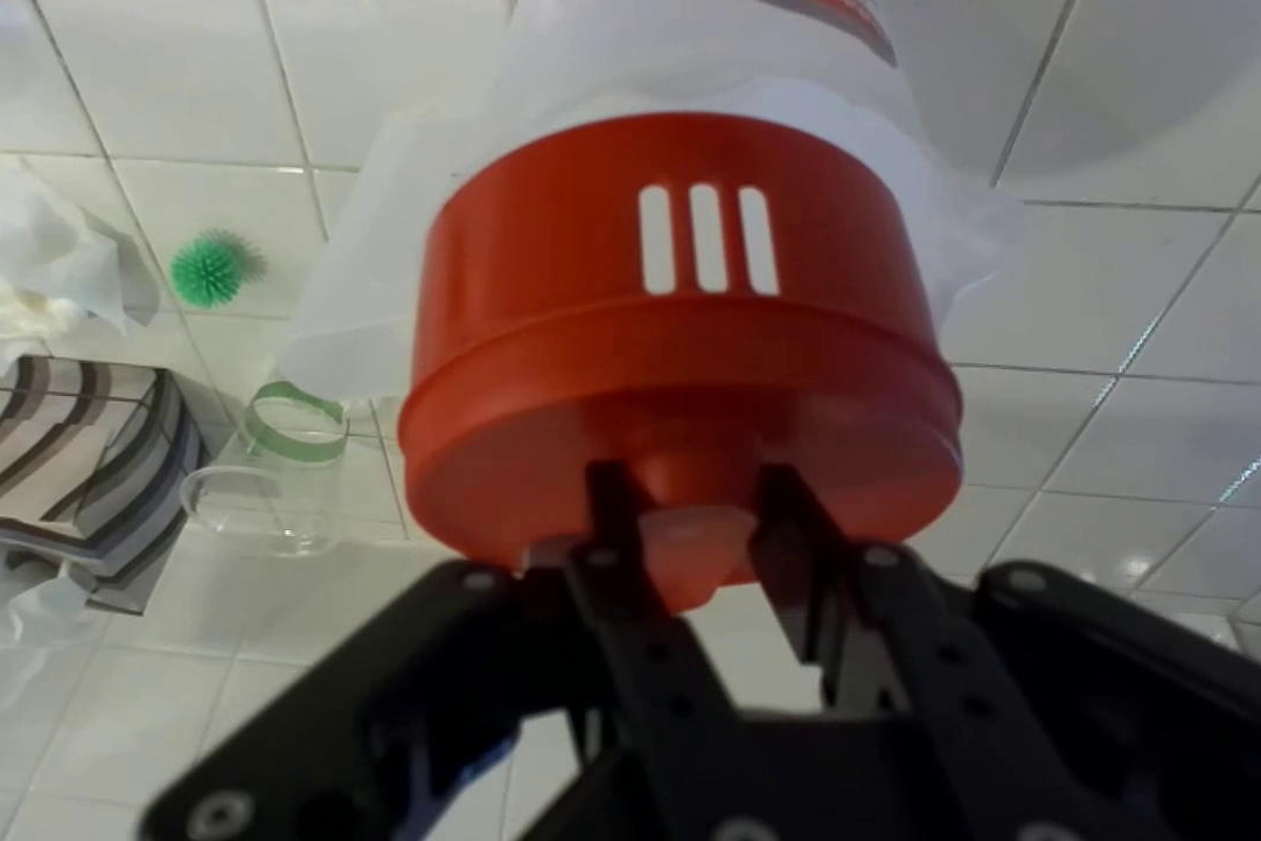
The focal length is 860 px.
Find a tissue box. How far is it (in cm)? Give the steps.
Location: (53, 482)
Edges: (29, 551), (106, 363)
Apparent size = √((106 - 29)² + (551 - 363)²) = 203 px
True size ≈ 13.4 cm
Distance = focal length · true size / apparent size = 860 · 13.4 / 203 = 56.8 cm
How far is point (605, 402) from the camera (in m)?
0.141
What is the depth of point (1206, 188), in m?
0.392
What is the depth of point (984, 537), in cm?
61.2
